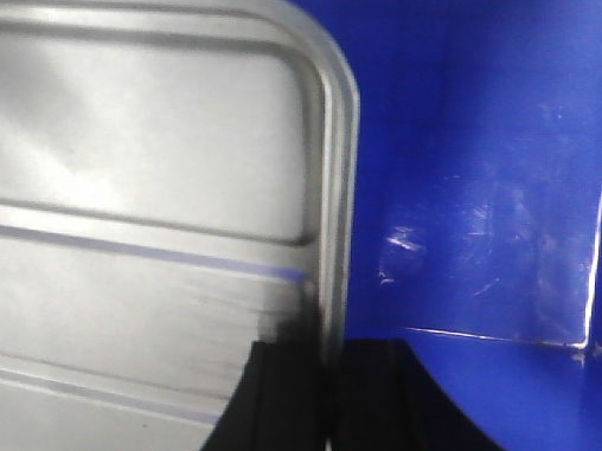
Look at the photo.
<question>What depth does the camera see the spot at [512, 200] at, in cm? No need to be exact.</question>
<answer>31 centimetres</answer>
<question>closest to cam between the silver tray @ [120, 134] and the blue box @ [499, 172]?</question>
<answer>the silver tray</answer>
<question>What's the range from the camera to the spot at [39, 334], in cm? No need to be exact.</question>
<answer>14 centimetres</answer>
<question>Report the depth value at the spot at [564, 291]. [cm] No need to be exact.</question>
<answer>31 centimetres</answer>
<question>How big is the depth gap between the spot at [382, 277] and the spot at [53, 56], in cm? No need to be exact.</question>
<answer>20 centimetres</answer>
<question>I'd like to know the distance between the spot at [382, 277] and the blue box @ [499, 172]. [cm] No need to be exact.</question>
<answer>9 centimetres</answer>
